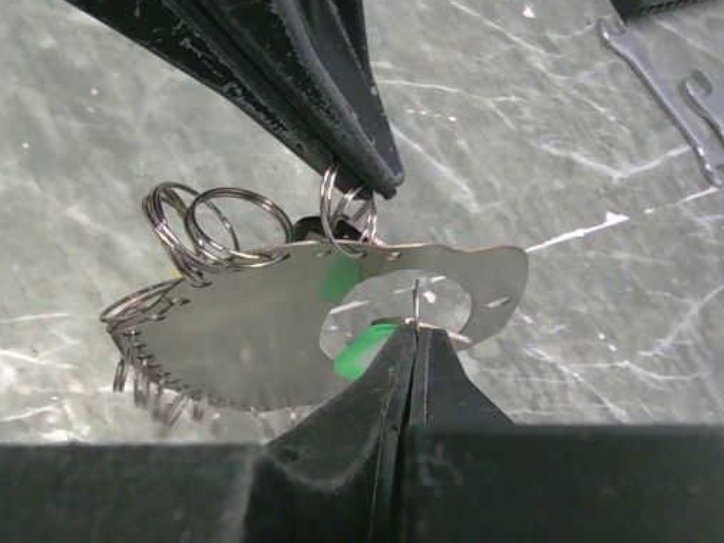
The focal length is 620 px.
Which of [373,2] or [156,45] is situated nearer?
[156,45]

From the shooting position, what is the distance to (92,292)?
307 millimetres

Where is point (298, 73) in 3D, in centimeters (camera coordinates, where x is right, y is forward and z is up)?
(-1.1, 11.7, 3.6)

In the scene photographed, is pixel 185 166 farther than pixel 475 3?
No

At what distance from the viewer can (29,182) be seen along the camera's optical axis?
1.038 feet

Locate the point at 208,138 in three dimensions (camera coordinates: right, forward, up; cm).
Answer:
(-8.2, 35.2, 7.3)

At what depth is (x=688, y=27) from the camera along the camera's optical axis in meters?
0.533

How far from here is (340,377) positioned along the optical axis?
192 mm

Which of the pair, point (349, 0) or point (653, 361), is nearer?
point (349, 0)

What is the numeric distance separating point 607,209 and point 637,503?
432mm

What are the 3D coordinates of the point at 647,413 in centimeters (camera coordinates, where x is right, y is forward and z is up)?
(18.3, 37.8, -9.1)

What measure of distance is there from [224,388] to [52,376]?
0.451 ft

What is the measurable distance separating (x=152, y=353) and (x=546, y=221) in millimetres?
302

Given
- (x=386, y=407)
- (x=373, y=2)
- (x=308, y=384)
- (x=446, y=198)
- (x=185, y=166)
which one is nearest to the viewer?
(x=386, y=407)

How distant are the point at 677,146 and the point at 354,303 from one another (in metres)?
0.421

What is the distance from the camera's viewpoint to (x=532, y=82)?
0.445 metres

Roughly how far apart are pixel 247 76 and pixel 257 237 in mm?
225

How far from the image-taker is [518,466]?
0.105 feet

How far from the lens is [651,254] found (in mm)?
425

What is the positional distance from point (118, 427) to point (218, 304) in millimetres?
171

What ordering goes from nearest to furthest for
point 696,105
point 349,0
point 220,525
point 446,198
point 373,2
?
point 220,525
point 349,0
point 446,198
point 373,2
point 696,105

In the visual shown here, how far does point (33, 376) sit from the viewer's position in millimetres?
289

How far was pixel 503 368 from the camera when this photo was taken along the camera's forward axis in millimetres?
358
